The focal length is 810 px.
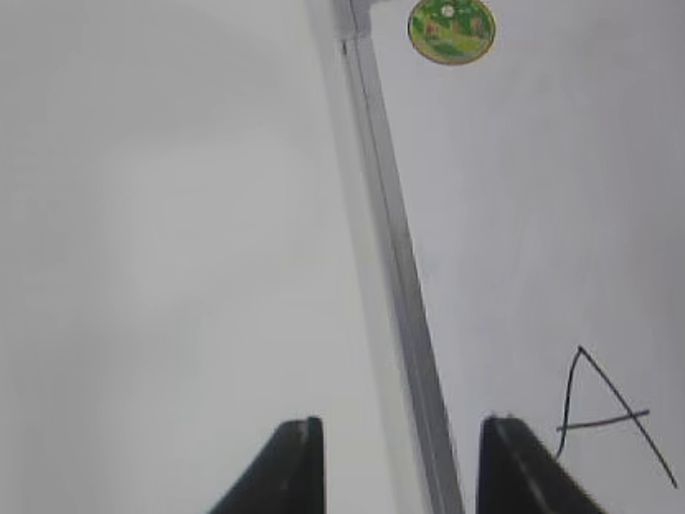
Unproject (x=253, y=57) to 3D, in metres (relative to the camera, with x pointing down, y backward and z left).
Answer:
(-0.127, -0.523, 0.056)

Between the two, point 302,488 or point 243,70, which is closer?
point 302,488

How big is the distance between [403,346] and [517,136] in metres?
0.150

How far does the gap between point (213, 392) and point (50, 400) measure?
88 millimetres

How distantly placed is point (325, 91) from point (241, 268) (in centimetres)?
12.7

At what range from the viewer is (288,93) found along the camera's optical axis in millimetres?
514

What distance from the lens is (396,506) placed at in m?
0.431

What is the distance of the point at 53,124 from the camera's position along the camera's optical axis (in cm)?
50.9

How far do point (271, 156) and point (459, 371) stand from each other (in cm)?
17.3

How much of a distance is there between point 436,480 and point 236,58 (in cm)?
28.7

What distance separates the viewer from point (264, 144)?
19.78 inches

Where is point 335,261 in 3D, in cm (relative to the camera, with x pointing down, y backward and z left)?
(0.3, -47.7, 0.4)

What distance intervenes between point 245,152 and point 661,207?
25.3cm

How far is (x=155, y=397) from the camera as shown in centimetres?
45.3

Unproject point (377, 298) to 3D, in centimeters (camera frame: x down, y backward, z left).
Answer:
(2.4, -47.0, -2.0)

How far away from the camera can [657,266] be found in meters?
0.466

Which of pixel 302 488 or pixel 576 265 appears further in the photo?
pixel 576 265

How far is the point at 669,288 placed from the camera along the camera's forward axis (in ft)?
1.514

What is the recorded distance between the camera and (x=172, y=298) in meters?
0.471

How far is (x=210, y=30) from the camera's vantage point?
0.530 m

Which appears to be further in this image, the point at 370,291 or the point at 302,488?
the point at 370,291
